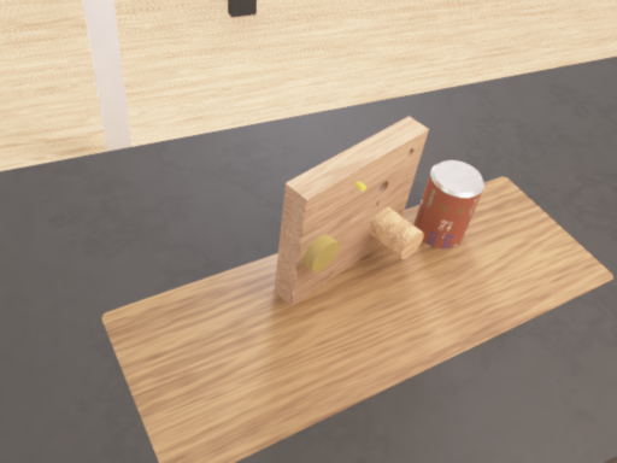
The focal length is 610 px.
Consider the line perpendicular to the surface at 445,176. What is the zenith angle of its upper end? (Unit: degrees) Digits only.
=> 0
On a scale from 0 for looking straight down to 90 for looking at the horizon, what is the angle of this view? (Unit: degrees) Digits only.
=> 44
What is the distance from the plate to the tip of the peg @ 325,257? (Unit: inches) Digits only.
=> 0.6
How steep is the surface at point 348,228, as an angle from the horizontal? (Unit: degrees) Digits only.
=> 90
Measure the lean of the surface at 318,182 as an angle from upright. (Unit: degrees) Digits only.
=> 90
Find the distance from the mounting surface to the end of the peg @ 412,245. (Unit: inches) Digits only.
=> 2.3
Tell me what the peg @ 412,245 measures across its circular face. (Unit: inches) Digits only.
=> 1.7
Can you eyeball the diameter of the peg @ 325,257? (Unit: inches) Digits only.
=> 1.8
